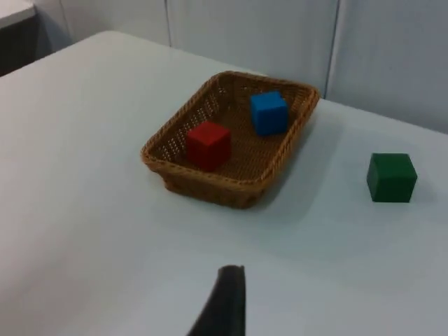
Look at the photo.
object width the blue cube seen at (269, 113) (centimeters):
6.2
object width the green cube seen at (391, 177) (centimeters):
6.9
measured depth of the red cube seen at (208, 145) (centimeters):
60.6
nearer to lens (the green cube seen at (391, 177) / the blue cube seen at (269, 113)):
green cube
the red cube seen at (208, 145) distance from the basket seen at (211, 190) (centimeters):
7.2
